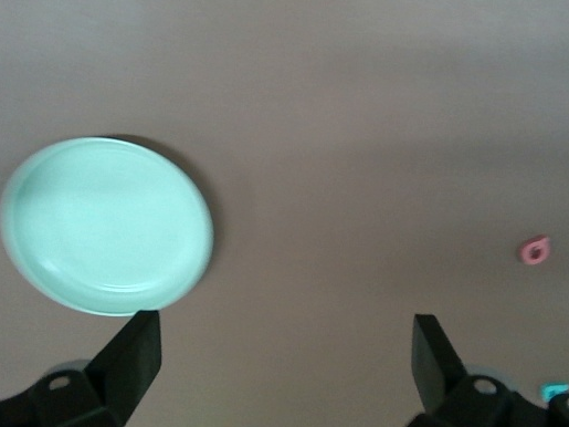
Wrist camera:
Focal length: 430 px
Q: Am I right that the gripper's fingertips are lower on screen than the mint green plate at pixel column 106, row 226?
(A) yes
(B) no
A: A
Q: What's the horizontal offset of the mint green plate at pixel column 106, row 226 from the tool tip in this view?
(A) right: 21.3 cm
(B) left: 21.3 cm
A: B
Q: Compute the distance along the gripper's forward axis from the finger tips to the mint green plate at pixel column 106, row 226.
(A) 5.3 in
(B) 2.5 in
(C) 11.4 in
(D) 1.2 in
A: C
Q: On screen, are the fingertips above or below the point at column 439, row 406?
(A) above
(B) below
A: A
